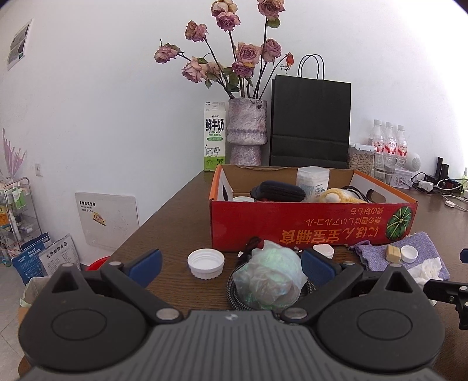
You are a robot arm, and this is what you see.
Q: What's the white lid near <204, 259>'s width (centimeters)?
A: 4.2
Q: How far is the cardboard box near <303, 225> to the white lid near <204, 259> (centimeters)?
A: 12.9
Q: Find the distance between the milk carton near <215, 110> and the camera. Measure in centimeters.
A: 68.2
